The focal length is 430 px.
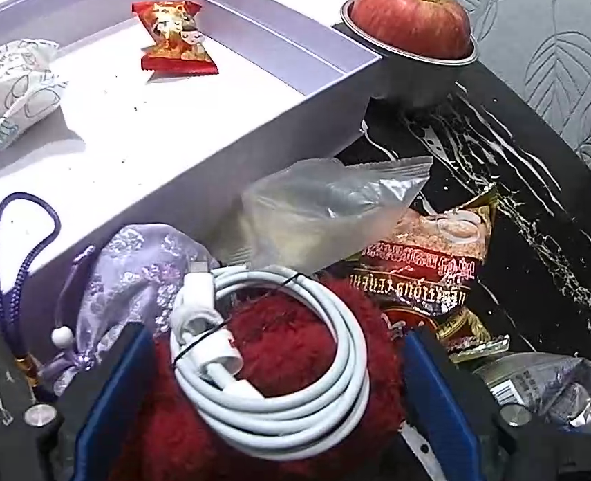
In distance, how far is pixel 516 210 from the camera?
245mm

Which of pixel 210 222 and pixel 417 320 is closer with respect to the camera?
pixel 417 320

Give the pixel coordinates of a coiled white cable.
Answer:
[296,372]

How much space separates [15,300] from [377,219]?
12.6cm

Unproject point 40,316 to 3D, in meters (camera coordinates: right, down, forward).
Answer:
(-0.085, 0.027, 0.123)

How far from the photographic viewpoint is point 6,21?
0.709 ft

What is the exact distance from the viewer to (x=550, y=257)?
0.228 m

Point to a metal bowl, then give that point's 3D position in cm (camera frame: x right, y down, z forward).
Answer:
(411, 79), at (7.3, -9.8, 24.1)

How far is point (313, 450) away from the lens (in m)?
0.092

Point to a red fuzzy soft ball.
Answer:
(267, 476)

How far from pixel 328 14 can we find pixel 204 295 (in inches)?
10.14

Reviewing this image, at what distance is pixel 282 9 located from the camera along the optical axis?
0.780ft

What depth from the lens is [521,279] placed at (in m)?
0.215

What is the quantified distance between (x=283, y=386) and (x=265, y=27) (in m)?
0.231

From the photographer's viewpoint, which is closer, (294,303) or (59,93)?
(294,303)

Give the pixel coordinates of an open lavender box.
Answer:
[205,165]

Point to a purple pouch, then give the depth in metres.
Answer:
(129, 282), 0.131 metres

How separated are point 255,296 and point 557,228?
219 millimetres

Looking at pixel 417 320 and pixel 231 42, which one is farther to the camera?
pixel 231 42

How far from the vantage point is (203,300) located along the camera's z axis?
4.81 inches

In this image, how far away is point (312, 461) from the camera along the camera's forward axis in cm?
11.7

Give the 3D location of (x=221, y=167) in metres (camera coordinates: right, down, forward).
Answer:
(-0.029, -0.028, 0.163)
